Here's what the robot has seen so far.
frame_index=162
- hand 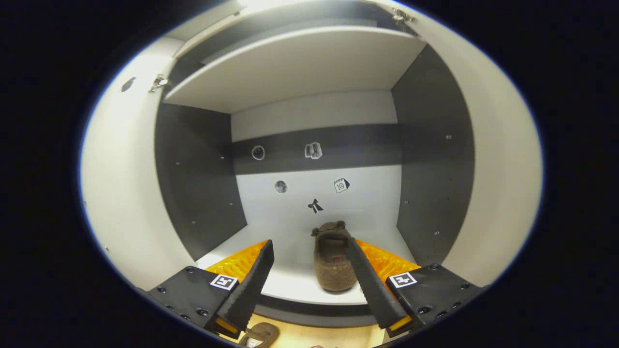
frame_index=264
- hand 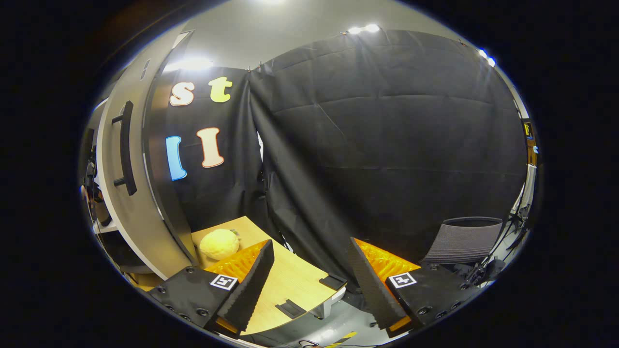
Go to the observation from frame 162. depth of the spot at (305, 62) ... 7.8 in
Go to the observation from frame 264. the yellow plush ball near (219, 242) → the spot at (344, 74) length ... 37.4 in
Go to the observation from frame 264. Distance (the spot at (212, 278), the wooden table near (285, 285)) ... 17.5 in
